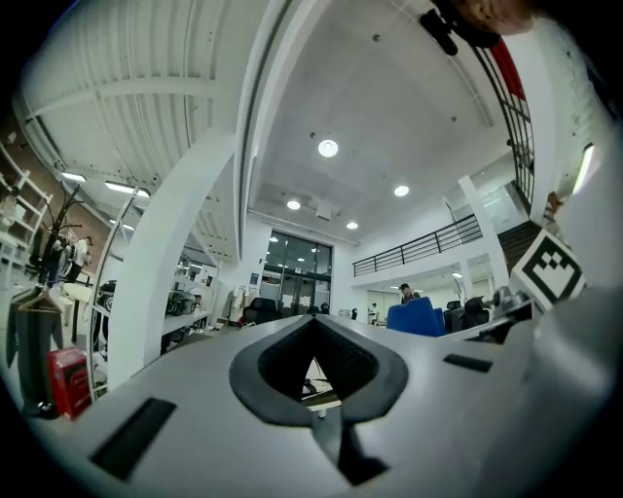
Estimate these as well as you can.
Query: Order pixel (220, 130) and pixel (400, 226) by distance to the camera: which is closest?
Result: pixel (220, 130)
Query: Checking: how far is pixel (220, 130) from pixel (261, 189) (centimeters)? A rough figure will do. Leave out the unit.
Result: 567
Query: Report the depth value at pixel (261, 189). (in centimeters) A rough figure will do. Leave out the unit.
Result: 622
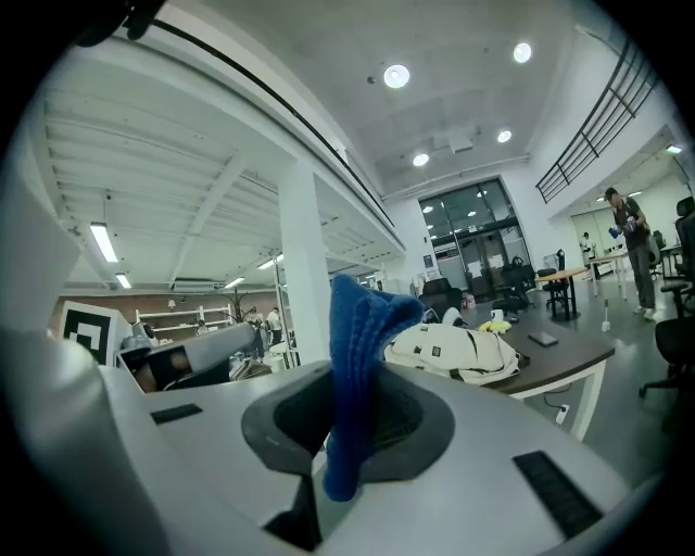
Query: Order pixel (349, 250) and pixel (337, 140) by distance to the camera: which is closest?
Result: pixel (337, 140)
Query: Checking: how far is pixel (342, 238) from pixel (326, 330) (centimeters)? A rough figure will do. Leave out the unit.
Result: 317
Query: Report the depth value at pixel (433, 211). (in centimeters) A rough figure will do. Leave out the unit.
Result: 575
